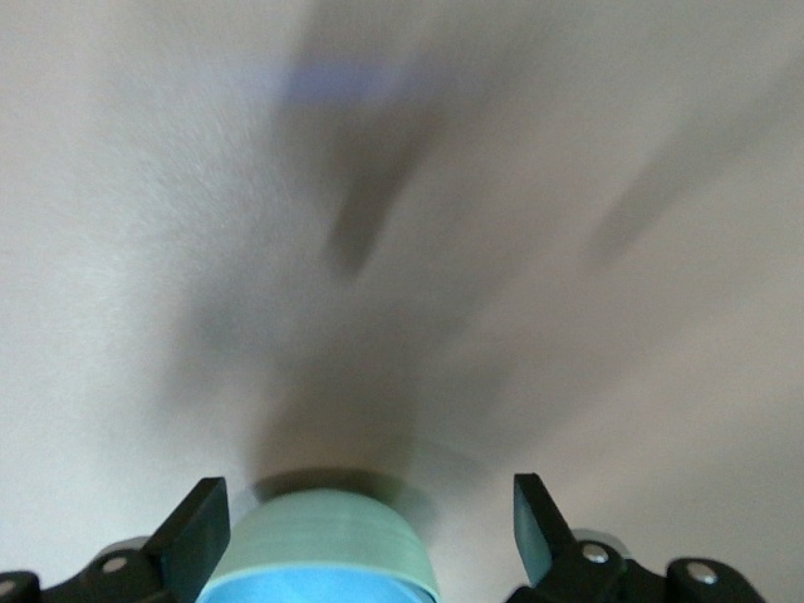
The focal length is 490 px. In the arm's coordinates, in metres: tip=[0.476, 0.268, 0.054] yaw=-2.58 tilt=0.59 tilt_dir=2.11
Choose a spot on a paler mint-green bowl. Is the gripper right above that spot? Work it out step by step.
Paler mint-green bowl: at (314, 545)
Where the gripper would land: (378, 351)
Offset right in the image ≈ -0.034 m
Offset up in the image ≈ -0.090 m
Image right, in the arm's axes = (cos(yaw), sin(yaw)) = (cos(-2.58), sin(-2.58)) = (-0.846, -0.533)
Image up, in the arm's axes = (-sin(yaw), cos(yaw)) = (0.533, -0.846)
Move = offset right * image right + offset up * image up = -0.034 * (-0.846, -0.533) + (-0.090) * (0.533, -0.846) = (-0.019, 0.094) m
Goal = tip + move = (0.476, 0.268) + (-0.019, 0.094) = (0.457, 0.362) m
Length of the move = sqrt((-0.019)^2 + 0.094^2) = 0.096 m
Lined up (within 0.02 m)? 0.096 >= 0.02, so no
